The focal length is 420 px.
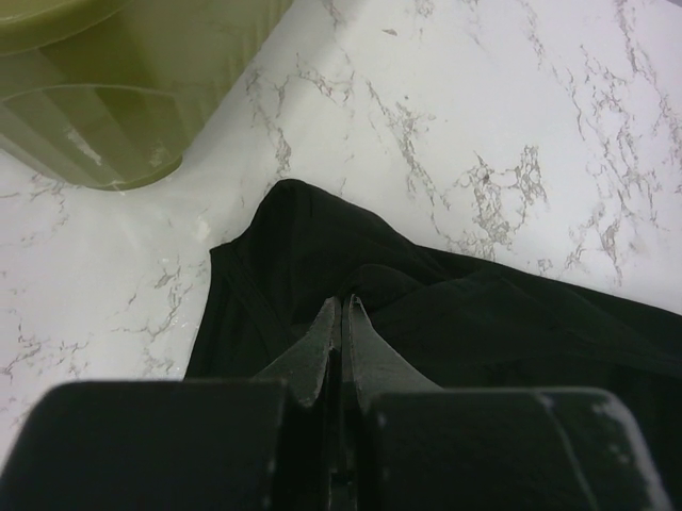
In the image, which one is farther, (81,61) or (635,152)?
(635,152)

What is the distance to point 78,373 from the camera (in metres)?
0.247

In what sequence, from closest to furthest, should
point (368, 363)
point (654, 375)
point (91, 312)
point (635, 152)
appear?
point (368, 363) < point (91, 312) < point (654, 375) < point (635, 152)

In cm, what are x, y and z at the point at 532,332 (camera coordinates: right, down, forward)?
(12.7, 5.2, 28.4)

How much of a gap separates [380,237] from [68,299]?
0.660ft

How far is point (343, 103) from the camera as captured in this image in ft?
1.048

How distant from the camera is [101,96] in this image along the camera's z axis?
0.172m

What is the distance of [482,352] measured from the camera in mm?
273

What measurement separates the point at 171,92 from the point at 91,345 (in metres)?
0.159

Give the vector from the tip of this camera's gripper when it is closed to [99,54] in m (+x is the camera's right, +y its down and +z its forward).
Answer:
(-0.088, -0.092, 0.001)

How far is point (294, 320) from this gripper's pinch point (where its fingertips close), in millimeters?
118

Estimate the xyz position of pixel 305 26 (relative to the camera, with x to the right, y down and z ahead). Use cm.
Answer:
(-3.3, -18.5, 33.1)

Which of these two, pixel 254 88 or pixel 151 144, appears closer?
pixel 151 144

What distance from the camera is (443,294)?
0.895 ft

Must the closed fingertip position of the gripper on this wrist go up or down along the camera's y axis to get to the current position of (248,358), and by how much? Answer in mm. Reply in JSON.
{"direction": "down", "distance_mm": 44}

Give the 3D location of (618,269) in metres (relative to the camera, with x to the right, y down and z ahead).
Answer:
(0.212, 0.010, 0.323)

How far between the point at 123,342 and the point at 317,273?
12.6 centimetres

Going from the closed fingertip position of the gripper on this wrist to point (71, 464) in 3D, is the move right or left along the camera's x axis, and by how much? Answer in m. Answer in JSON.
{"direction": "left", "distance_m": 0.018}

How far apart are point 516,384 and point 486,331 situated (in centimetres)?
4.4

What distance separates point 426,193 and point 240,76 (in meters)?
0.165

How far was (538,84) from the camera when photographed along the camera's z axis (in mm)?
355

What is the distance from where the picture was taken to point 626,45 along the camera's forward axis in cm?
38.3

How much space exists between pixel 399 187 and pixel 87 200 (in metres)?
0.213

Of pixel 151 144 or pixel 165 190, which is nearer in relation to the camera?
pixel 151 144

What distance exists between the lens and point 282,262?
270mm

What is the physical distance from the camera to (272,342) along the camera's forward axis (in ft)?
0.845

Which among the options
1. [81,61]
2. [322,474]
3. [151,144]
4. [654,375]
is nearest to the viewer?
[322,474]
